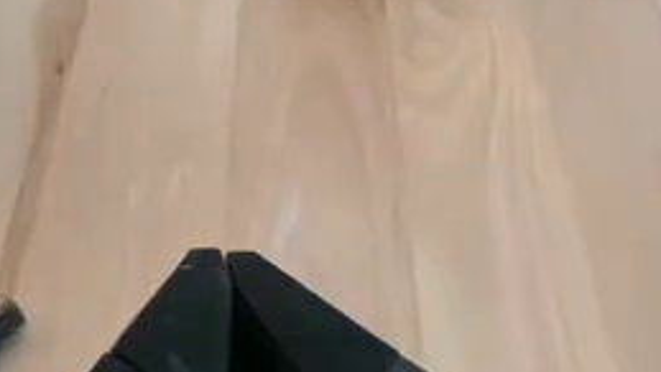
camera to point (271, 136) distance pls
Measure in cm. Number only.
22.6
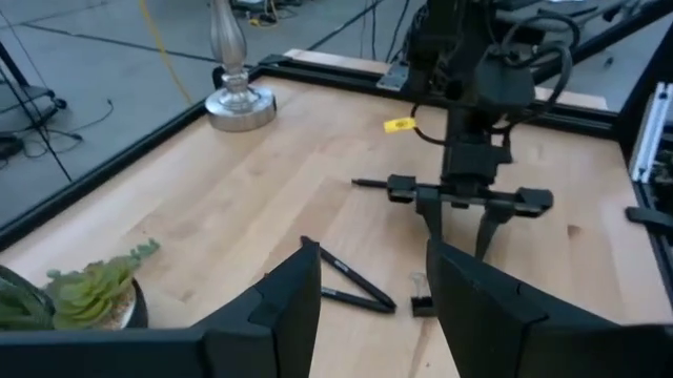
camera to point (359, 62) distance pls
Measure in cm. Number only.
82.2
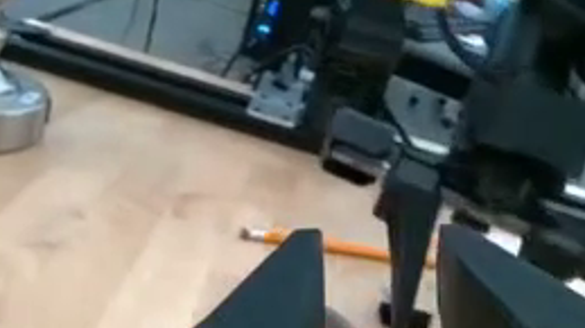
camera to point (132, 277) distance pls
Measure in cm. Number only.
45.4
